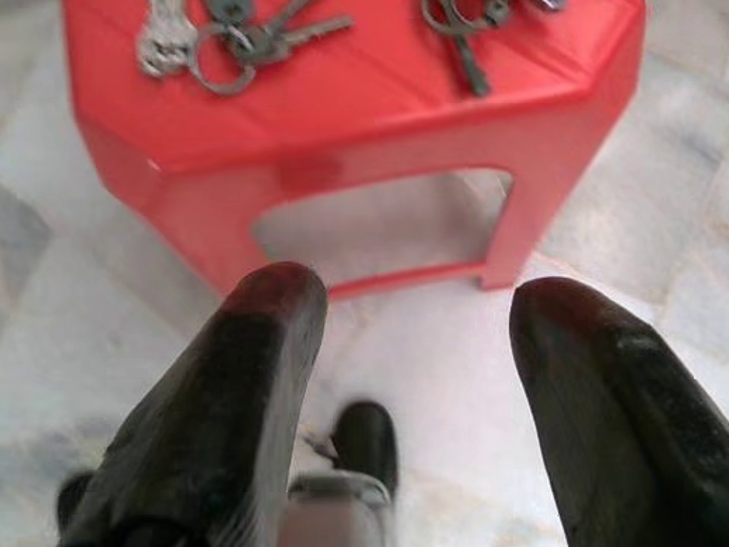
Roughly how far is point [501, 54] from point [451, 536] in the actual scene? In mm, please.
Straight line: 551 mm.

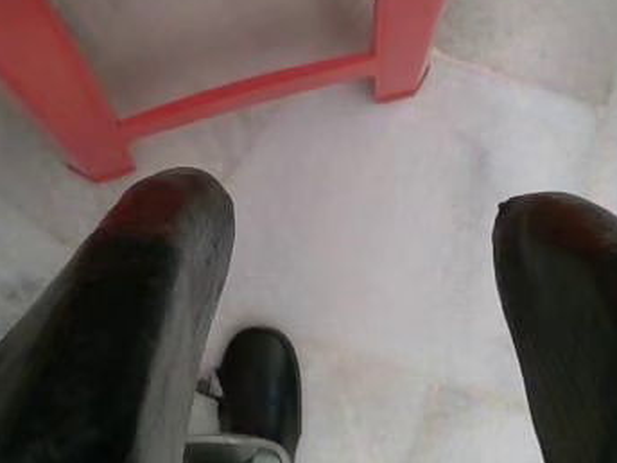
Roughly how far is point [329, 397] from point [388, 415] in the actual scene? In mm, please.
Straight line: 55 mm.

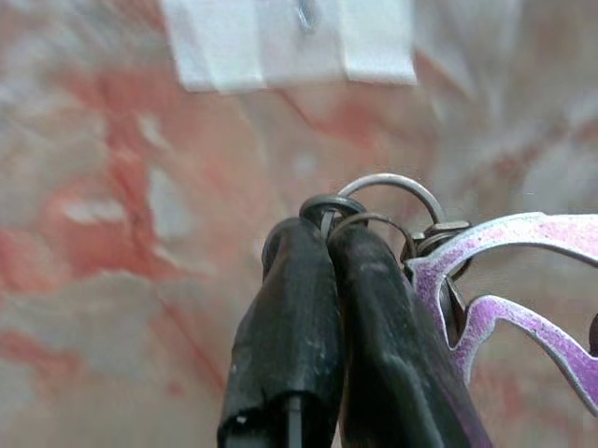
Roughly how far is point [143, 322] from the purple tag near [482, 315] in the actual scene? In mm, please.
Straight line: 168 mm.

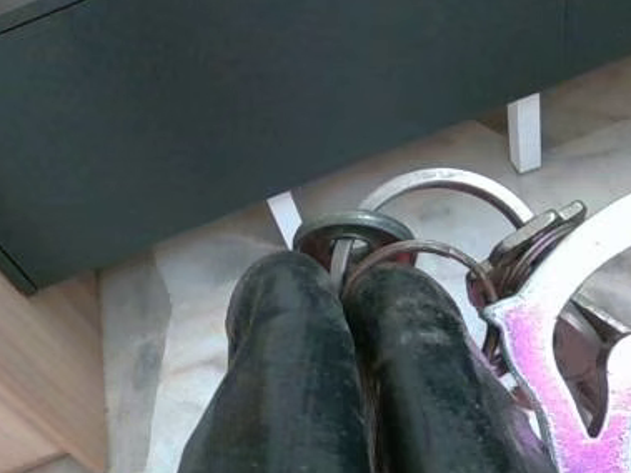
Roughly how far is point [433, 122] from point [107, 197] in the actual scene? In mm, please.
Straight line: 438 mm.

